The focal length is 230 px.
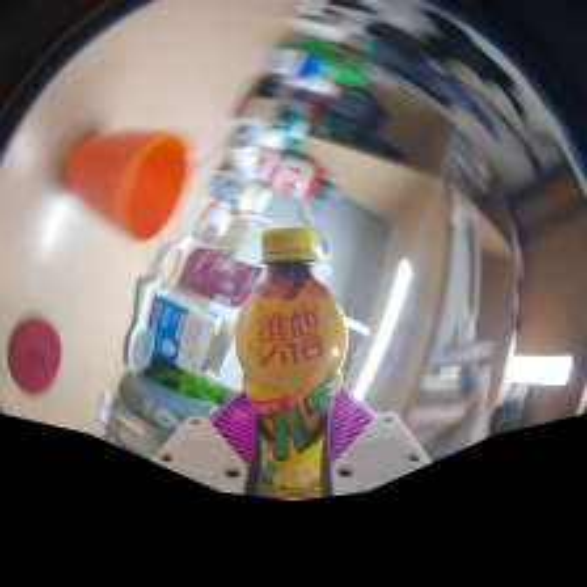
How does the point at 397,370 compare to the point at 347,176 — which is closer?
the point at 397,370

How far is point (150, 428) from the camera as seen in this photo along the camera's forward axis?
294 mm

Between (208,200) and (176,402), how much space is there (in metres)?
0.386

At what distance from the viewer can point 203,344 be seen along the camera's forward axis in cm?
37.1

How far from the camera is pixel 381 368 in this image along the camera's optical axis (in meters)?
0.401

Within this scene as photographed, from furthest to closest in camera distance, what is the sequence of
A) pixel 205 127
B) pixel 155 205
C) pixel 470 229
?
pixel 470 229 → pixel 205 127 → pixel 155 205

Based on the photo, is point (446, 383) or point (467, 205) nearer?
point (446, 383)

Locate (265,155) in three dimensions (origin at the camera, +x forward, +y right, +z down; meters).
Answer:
(0.449, -0.066, -0.308)

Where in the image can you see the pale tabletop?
(66,263)

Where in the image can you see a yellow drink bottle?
(289,341)

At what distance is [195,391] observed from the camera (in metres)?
0.388

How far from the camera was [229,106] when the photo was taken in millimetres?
266

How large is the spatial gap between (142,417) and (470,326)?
1.793 feet

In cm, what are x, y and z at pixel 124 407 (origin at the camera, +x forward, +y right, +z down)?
(28.9, -31.7, 21.4)

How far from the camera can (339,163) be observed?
512 millimetres

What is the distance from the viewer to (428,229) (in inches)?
17.27

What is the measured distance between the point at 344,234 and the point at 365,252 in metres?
0.083

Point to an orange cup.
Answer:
(129, 176)

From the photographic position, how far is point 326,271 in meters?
0.623

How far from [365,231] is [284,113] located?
44.2cm
